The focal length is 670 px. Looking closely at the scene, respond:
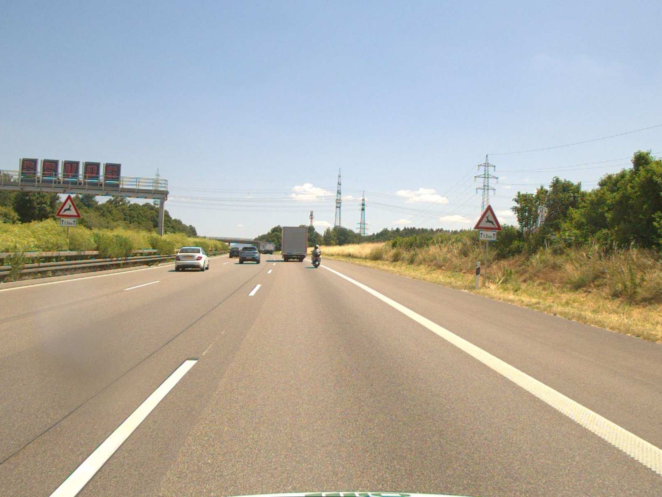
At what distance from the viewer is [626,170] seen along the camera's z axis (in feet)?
90.5

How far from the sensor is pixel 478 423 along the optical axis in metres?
5.93

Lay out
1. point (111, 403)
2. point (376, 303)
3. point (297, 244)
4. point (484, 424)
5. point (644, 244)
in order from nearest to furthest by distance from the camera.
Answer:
point (484, 424) → point (111, 403) → point (376, 303) → point (644, 244) → point (297, 244)

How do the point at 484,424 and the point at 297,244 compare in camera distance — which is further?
the point at 297,244

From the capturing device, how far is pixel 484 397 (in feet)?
22.6

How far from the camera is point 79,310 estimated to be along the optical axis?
51.0ft

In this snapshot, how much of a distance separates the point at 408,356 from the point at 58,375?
4.57m

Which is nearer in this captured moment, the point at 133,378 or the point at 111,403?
the point at 111,403

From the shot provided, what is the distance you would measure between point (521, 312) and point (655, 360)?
23.0ft

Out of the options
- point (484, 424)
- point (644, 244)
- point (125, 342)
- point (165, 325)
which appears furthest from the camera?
point (644, 244)

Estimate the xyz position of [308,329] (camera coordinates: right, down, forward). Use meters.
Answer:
(-0.42, 1.43, 12.35)

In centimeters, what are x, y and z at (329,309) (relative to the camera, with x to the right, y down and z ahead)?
(-4, 142, 1645)

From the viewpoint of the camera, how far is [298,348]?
10.0 meters

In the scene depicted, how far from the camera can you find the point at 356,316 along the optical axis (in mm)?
14756

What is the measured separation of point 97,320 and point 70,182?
5316cm

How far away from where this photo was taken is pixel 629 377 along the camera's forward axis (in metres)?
8.09

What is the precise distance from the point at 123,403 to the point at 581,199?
94.2ft

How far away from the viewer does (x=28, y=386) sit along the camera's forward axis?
23.8 ft

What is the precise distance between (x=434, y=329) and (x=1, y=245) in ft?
60.8

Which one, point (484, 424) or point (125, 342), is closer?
point (484, 424)

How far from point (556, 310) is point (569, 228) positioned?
45.0 ft

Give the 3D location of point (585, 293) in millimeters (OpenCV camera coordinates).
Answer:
(8140, 1378, 21497)

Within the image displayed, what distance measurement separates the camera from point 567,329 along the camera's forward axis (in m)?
12.9
